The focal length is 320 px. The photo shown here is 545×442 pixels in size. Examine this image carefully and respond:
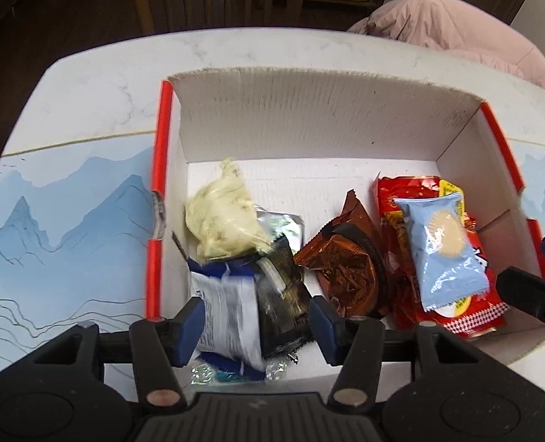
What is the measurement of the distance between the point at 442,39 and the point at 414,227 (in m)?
0.611

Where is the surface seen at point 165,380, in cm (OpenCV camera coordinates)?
(-2.5, 3.7, 6.5)

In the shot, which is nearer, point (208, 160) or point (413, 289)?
point (413, 289)

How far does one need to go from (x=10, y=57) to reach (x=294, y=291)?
238.8 centimetres

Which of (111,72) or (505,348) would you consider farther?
(111,72)

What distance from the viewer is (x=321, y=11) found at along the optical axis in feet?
5.273

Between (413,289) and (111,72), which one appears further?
(111,72)

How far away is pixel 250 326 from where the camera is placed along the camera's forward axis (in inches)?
7.64

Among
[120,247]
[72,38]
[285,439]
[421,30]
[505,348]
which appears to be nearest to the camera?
[285,439]

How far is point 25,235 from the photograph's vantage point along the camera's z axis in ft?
0.816

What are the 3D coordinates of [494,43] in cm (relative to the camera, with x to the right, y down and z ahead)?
(51.6, -41.0, 51.6)

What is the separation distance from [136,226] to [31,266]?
11.7cm

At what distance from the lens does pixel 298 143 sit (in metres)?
0.286

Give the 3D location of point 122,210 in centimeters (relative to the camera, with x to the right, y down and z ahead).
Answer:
(-13.7, -1.0, 27.1)

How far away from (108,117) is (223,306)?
258 mm

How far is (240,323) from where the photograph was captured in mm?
194

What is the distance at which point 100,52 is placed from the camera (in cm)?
36.0

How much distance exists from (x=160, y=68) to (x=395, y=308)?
0.371m

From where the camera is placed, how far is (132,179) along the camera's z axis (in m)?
0.284

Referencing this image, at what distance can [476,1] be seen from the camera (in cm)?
154.4

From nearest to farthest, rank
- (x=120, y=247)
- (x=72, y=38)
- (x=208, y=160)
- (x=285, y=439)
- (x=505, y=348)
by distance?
(x=285, y=439) < (x=505, y=348) < (x=120, y=247) < (x=208, y=160) < (x=72, y=38)

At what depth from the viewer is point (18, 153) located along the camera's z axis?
284 mm

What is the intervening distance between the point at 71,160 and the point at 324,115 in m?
0.260
